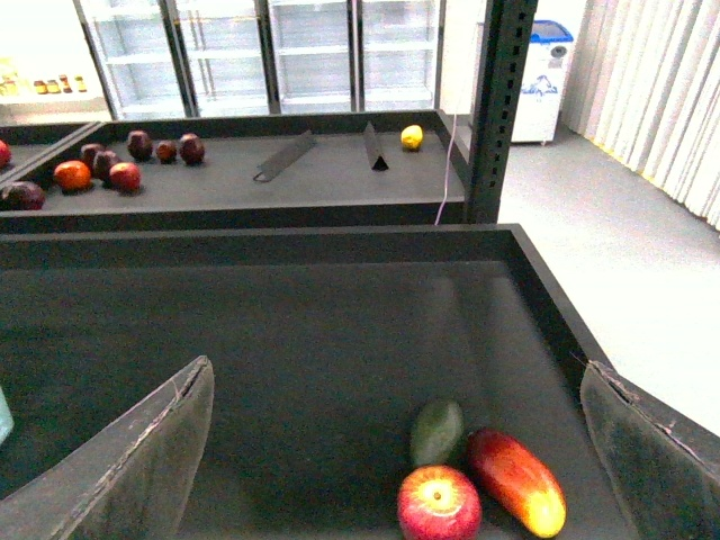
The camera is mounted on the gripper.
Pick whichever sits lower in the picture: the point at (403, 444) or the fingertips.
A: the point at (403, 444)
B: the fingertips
A
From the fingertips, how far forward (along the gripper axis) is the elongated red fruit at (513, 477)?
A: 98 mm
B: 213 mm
B
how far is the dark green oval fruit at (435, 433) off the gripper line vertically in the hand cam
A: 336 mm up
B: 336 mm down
B
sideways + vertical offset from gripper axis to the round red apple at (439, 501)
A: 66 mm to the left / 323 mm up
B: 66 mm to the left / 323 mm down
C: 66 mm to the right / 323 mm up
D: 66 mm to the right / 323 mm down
D
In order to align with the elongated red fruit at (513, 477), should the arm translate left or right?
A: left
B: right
B
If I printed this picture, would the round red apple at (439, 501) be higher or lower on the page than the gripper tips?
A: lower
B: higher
A
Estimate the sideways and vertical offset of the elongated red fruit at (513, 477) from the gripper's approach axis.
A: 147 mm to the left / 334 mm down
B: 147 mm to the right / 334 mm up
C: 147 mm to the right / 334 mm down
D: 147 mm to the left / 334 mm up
C
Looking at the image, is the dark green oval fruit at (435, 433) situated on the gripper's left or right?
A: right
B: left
A
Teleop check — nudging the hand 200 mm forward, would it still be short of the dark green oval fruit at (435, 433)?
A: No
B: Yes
B
